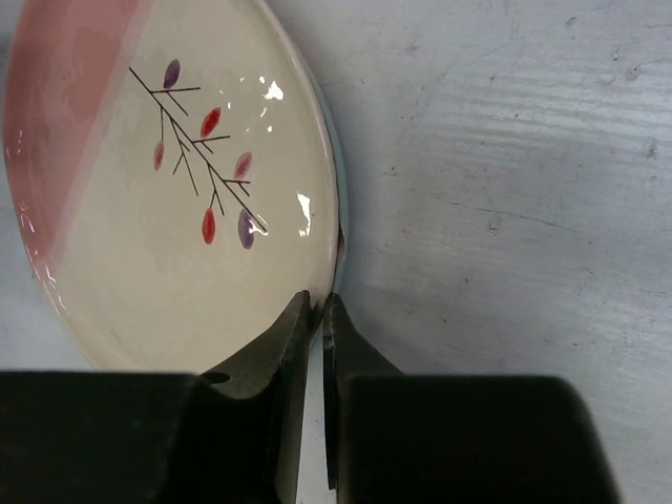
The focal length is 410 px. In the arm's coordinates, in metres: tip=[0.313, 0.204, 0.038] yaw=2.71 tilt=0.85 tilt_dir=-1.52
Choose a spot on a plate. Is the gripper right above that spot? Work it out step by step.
Plate: pixel (169, 152)
Where the gripper would land: (348, 290)
Gap right in the picture ≈ -0.078 m
Gap up in the picture ≈ 0.058 m
Picture right, in the arm's axes = (cos(yaw), sin(yaw)) = (cos(2.71), sin(2.71)) = (-0.908, 0.418)
Picture up, in the arm's axes = (-sin(yaw), cos(yaw)) = (-0.418, -0.908)
Move = gap right × picture right + gap up × picture up = -0.078 × (-0.908, 0.418) + 0.058 × (-0.418, -0.908) = (0.047, -0.085) m
New position = tip + move = (0.313, 0.204) + (0.047, -0.085) = (0.360, 0.119) m
Length of the move = √(0.047² + (-0.085)²) = 0.097 m
Lined up (within 0.02 m)? 0.097 ≥ 0.02, so no
